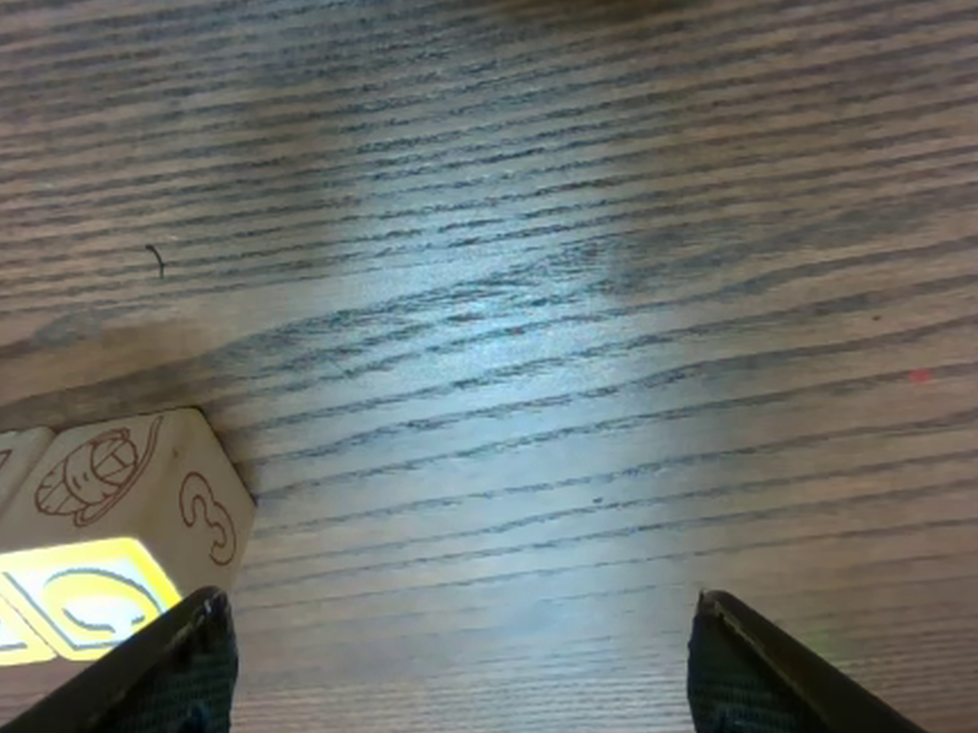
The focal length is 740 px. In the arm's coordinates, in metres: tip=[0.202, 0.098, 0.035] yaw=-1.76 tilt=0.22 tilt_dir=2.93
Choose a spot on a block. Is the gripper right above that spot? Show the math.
Block: pixel (125, 525)
Going straight down, the gripper lands at: (461, 399)
Error right in the image ≈ -0.051 m
Error up in the image ≈ -0.004 m
Image right, in the arm's axes = (cos(yaw), sin(yaw)) = (cos(-1.76), sin(-1.76)) = (-0.188, -0.982)
Image up, in the arm's axes = (-sin(yaw), cos(yaw)) = (0.982, -0.188)
Move = error right × image right + error up × image up = -0.051 × (-0.188, -0.982) + (-0.004) × (0.982, -0.188) = (0.006, 0.051) m
Target = tip + move = (0.202, 0.098) + (0.006, 0.051) = (0.208, 0.149) m
Distance to move = √(0.006² + 0.051²) = 0.051 m
Lined up (within 0.02 m)? 0.051 ≥ 0.02, so no
